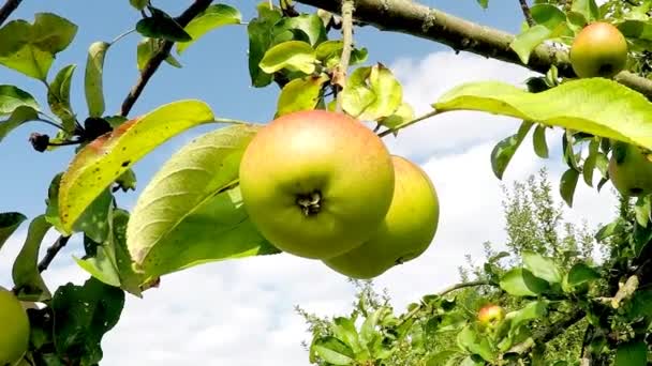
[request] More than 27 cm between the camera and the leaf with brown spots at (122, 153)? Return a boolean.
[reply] True
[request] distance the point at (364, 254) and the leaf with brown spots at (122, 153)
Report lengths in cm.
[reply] 13.7 cm.
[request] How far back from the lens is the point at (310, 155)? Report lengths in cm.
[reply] 56.6 cm.
